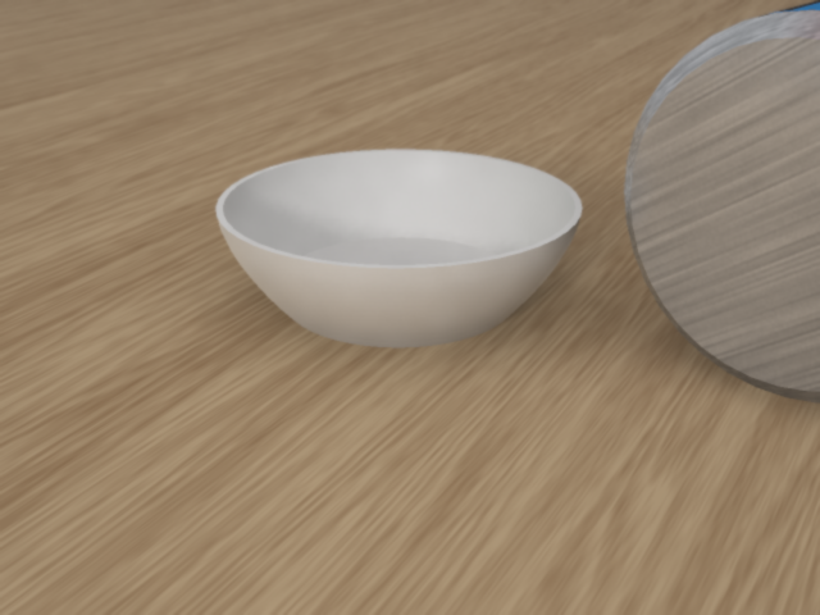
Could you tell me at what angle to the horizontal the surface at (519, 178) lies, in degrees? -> roughly 75 deg
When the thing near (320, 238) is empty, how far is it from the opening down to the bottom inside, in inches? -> roughly 0.8 inches
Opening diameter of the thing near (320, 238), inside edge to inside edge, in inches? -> roughly 3.2 inches
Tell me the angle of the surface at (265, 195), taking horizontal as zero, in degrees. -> roughly 69 deg
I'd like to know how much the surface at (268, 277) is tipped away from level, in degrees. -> roughly 65 deg
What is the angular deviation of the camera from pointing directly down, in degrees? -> roughly 66 deg
